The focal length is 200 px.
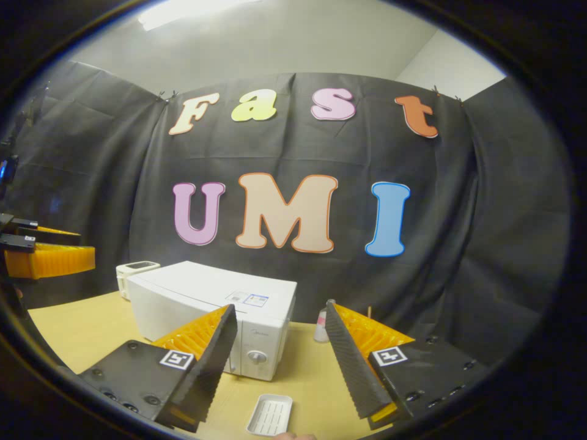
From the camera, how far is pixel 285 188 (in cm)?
72.4

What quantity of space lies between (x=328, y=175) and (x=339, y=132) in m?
0.22

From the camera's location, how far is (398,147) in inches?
25.96

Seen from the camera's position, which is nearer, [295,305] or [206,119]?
[295,305]

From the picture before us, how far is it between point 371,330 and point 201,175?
88.0cm

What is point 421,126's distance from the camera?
63.3 cm

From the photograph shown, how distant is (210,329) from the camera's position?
10.2cm

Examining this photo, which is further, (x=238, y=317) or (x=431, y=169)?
(x=431, y=169)

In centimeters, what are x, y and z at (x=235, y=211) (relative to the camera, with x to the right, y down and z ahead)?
(-22.9, -4.1, 75.2)

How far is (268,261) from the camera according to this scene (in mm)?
734

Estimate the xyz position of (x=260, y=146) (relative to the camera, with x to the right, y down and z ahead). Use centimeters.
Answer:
(-13.1, -34.4, 75.1)

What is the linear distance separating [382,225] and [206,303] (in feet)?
2.10

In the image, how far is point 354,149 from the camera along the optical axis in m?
0.69

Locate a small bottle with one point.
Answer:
(321, 324)

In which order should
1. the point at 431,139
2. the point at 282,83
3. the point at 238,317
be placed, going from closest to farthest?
the point at 238,317
the point at 431,139
the point at 282,83

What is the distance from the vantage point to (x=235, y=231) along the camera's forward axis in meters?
0.75

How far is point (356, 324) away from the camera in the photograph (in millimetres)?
111

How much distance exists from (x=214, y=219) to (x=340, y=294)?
0.62 m

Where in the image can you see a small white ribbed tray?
[271,414]
